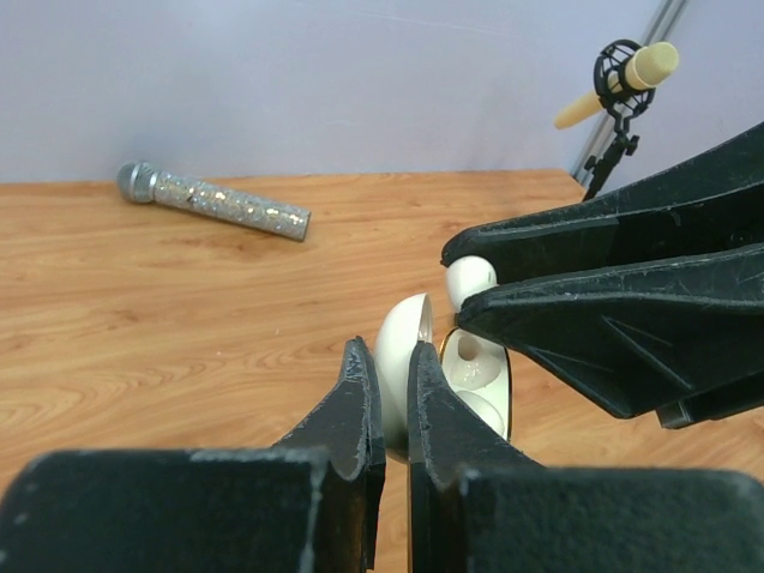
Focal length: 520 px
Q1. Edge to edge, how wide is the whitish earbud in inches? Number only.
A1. 0.6

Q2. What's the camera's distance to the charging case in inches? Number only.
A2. 6.1

